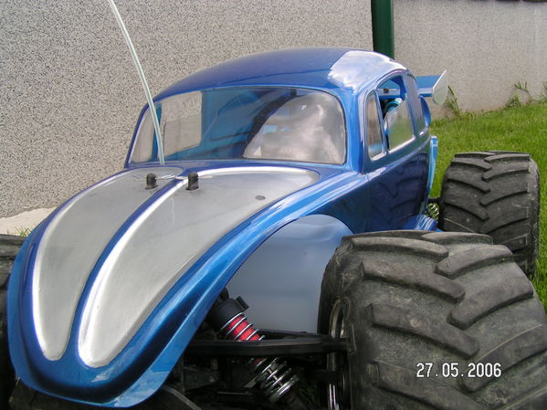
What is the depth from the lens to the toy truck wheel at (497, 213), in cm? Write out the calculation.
Edge pixels: (526, 152), (526, 274)
True size across the line of sight ≈ 16.6 cm
Size in the image = 274 − 152 = 122 px
Focal length ≈ 600 px
Distance = focal length × true size ÷ size in the image = 600 × 16.6 ÷ 122 = 81.6 cm
